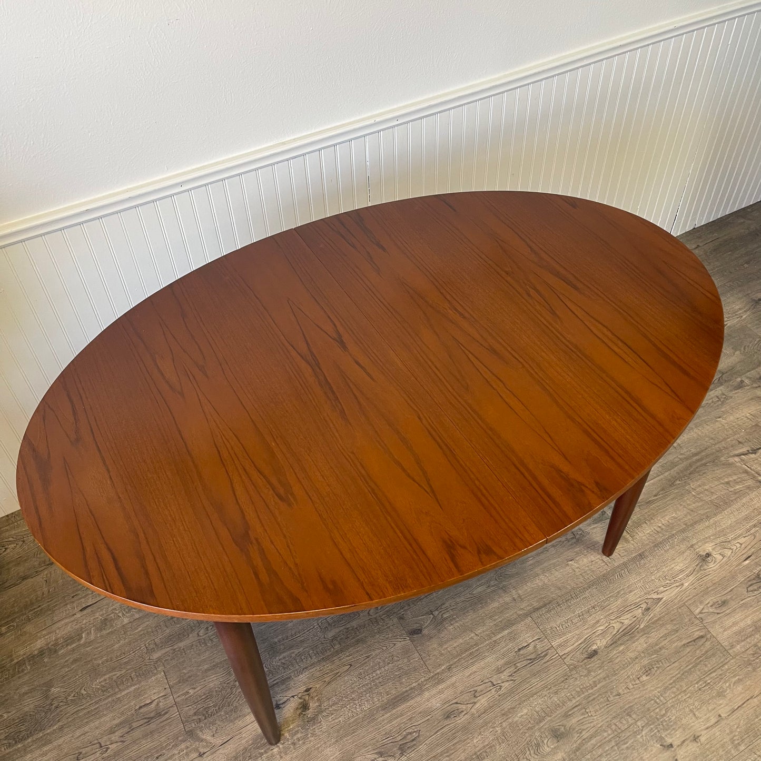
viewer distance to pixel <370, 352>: 8.5ft
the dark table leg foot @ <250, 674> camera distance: 8.2ft
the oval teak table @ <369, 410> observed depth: 8.1ft
